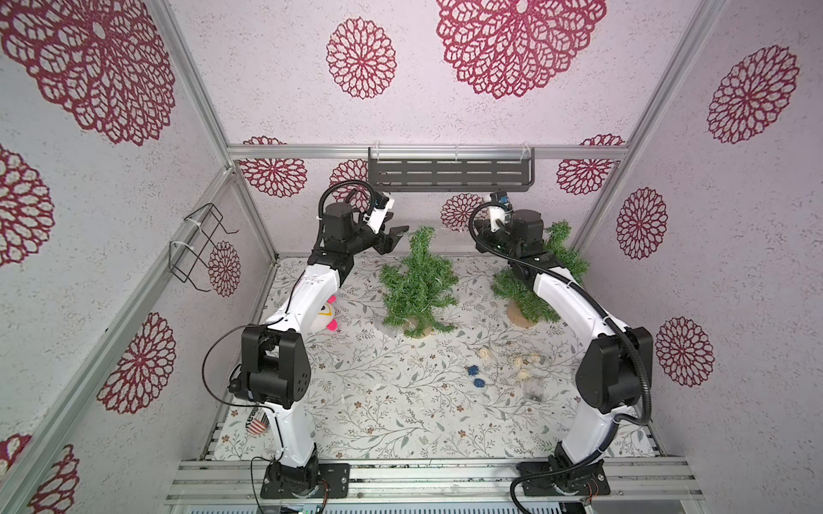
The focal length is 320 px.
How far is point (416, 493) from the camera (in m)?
0.75
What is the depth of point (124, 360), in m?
0.63
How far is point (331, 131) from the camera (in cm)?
91.2
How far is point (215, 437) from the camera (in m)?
0.83
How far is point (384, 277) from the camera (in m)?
0.85
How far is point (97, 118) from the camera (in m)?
0.57
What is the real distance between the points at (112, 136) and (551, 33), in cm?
95.3
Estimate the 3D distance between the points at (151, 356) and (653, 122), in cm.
137.8
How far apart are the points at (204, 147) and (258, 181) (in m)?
0.18
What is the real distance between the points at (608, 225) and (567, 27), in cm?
61.2
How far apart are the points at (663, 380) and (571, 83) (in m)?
0.82
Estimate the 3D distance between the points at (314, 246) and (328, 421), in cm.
47.3
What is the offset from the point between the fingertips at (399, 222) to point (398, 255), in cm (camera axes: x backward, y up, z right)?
3.1, -9.2, 0.0
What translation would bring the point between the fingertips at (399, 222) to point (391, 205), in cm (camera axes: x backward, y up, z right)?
10.6, 1.7, -1.3
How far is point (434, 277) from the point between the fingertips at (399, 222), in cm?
17.4
